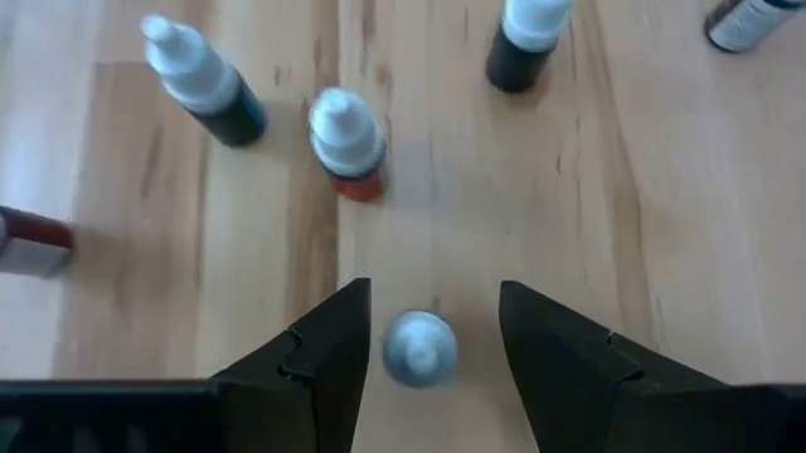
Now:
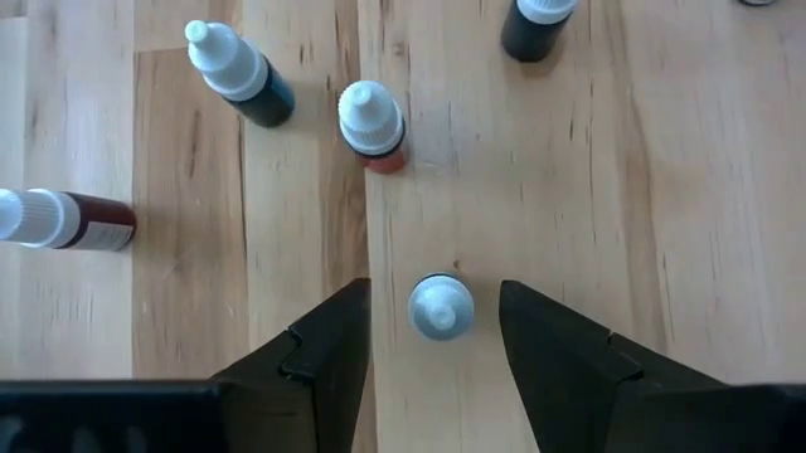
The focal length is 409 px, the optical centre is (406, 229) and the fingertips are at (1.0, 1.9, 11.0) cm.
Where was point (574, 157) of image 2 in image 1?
[561, 191]
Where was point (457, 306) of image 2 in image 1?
[438, 345]
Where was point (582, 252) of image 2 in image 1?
[571, 289]
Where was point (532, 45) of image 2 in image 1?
[517, 72]
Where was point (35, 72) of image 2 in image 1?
out of view
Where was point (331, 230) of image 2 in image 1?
[298, 262]
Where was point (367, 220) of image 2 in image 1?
[338, 252]
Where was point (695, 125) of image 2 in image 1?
[682, 164]
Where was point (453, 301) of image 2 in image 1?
[434, 340]
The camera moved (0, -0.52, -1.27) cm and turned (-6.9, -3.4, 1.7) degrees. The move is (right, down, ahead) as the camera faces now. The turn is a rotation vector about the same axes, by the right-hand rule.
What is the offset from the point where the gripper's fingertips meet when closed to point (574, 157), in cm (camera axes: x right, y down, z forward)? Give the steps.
Match in image 1: (561, 191)
Lens distortion: small
Without the rotation = (561, 191) rotated by (6.9, 3.4, -1.7) degrees = (591, 134)
Shift in y = 134 − 157 = -23 px
Pixels from centre = 134 − 229 = -95 px
Depth = (focal length × move down − pixels from centre × move ahead) / shift = (409 × (-0.52) − (-95) × (-1.27)) / (-23) = (-212.68 − 120.65) / (-23) = -333.33 / (-23) = 14.5 cm
Right of the camera = (x − centre x) × depth / focal length = (574 − 406) × 14.5 / 409 = 6.0 cm
Down from the camera = (y − centre y) × depth / focal length = (157 − 229) × 14.5 / 409 = -2.6 cm
From the fingertips = (right, down, depth) − fingertips = (6.0, -2.6, 14.5) − (1.0, 1.9, 11.0) = (5.0, -4.5, 3.5) cm
Is that point where the fingertips would close? no
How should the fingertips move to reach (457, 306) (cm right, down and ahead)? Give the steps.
Match in image 1: (438, 345)
Lens distortion: small
Without the rotation = (438, 345) rotated by (6.9, 3.4, -1.7) degrees = (464, 293)
Shift in y = 293 − 306 = -13 px
Pixels from centre = 293 − 229 = 64 px
Depth = (focal length × move down − pixels from centre × move ahead) / shift = (409 × (-0.52) − 64 × (-1.27)) / (-13) = (-212.68 − (-81.28)) / (-13) = -131.4 / (-13) = 10.1 cm
Right of the camera = (x − centre x) × depth / focal length = (457 − 406) × 10.1 / 409 = 1.3 cm
Down from the camera = (y − centre y) × depth / focal length = (306 − 229) × 10.1 / 409 = 1.9 cm
From the fingertips = (right, down, depth) − fingertips = (1.3, 1.9, 10.1) − (1.0, 1.9, 11.0) = (0.3, 0.0, -0.9) cm
Is that point where the fingertips would close? yes
